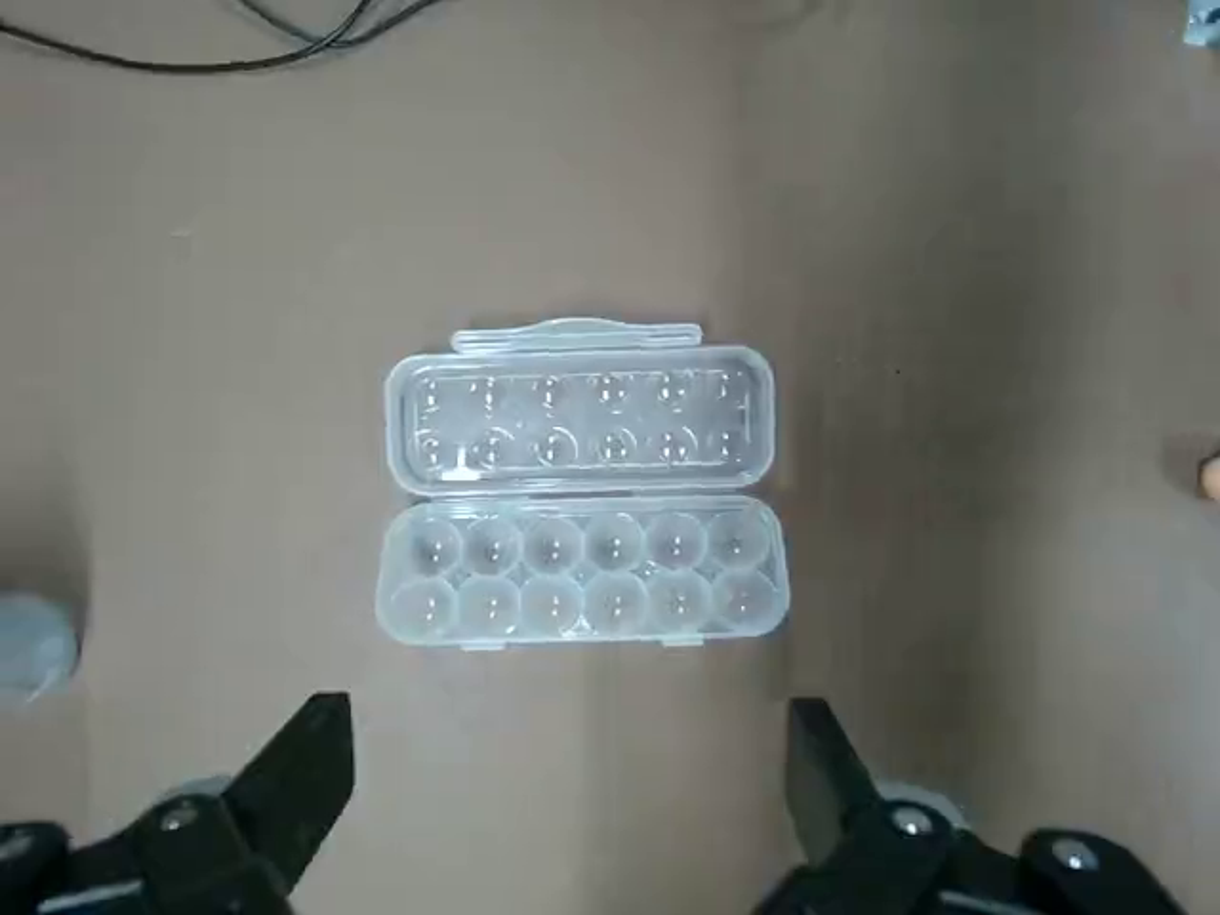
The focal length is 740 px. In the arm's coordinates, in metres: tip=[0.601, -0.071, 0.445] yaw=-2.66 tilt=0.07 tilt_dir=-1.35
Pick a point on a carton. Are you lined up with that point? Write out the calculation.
Carton: pixel (582, 490)
Going straight down, the gripper lands at: (602, 499)
Offset right in the picture ≈ -0.016 m
Offset up in the picture ≈ 0.007 m
Picture right, in the arm's axes = (cos(yaw), sin(yaw)) = (cos(-2.66), sin(-2.66)) = (-0.886, -0.463)
Picture up, in the arm's axes = (-sin(yaw), cos(yaw)) = (0.463, -0.886)
Move = offset right × picture right + offset up × picture up = -0.016 × (-0.886, -0.463) + 0.007 × (0.463, -0.886) = (0.017, 0.001) m
Target = tip + move = (0.601, -0.071) + (0.017, 0.001) = (0.618, -0.070) m
Distance to move = √(0.017² + 0.001²) = 0.017 m
Lined up (within 0.02 m)? 0.017 < 0.02, so yes
